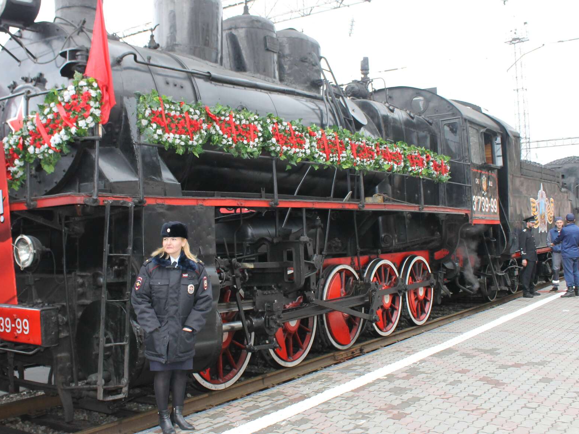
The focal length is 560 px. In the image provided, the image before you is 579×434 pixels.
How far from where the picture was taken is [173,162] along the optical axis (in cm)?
466

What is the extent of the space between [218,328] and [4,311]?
59.9 inches

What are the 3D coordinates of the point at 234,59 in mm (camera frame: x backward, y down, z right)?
(-6392, -1817, -632)

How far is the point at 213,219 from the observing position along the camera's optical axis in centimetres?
438

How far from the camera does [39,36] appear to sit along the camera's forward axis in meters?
4.60

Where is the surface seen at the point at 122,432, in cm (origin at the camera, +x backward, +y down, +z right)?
(-389, 151, -117)

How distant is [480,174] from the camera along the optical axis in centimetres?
912

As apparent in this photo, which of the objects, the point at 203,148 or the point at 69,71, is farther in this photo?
the point at 203,148

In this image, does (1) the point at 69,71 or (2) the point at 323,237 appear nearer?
(1) the point at 69,71

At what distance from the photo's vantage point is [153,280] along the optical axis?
3578 mm

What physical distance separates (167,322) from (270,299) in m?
1.78

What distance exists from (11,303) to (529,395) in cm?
394

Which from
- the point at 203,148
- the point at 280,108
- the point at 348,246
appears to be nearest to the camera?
the point at 203,148

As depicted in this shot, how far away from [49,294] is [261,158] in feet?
7.13

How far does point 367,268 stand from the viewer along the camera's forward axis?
6.98m

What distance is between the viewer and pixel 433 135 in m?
8.98

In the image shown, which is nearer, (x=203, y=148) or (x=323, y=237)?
(x=203, y=148)

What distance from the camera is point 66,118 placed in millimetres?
3794

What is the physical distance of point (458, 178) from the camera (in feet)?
28.9

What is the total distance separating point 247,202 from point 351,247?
8.77ft

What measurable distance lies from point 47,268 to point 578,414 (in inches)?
161

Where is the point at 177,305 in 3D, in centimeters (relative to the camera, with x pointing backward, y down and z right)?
(-358, 58, -72)

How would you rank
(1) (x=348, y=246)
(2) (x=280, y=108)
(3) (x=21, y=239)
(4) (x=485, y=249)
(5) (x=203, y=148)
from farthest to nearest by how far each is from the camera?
(4) (x=485, y=249)
(1) (x=348, y=246)
(2) (x=280, y=108)
(5) (x=203, y=148)
(3) (x=21, y=239)
